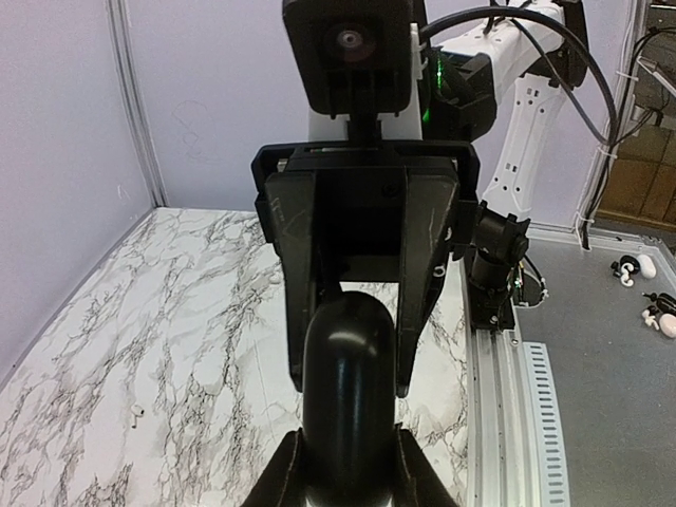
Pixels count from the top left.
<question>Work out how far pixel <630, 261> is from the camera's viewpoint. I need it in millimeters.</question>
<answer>570 mm.</answer>
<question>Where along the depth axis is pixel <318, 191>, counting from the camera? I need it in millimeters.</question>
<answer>137 mm.</answer>
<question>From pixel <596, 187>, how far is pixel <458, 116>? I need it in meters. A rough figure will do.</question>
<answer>0.59 m.</answer>
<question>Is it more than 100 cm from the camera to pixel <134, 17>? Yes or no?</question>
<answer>No.</answer>
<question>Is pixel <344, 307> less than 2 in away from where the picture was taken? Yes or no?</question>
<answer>No.</answer>
